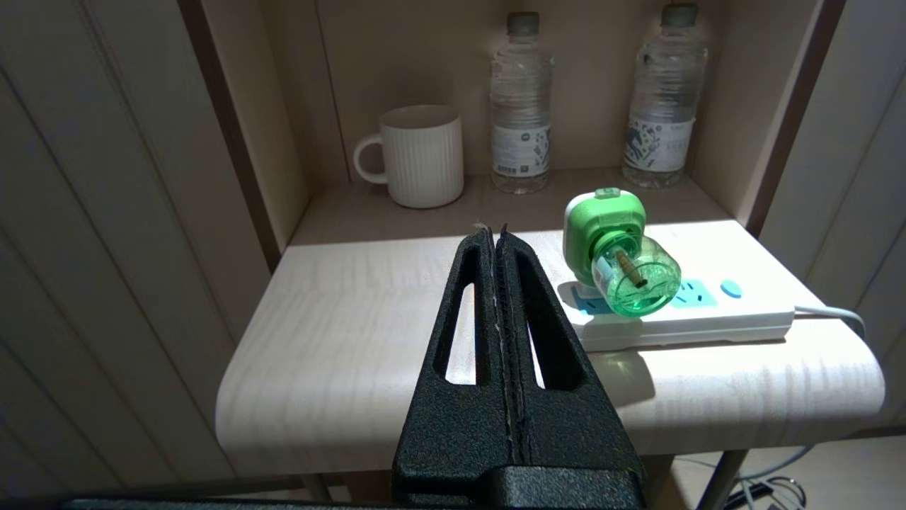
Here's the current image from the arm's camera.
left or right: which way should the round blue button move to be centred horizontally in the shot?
left
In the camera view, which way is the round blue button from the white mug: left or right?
right
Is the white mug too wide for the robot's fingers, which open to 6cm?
yes
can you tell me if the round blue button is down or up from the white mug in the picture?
down
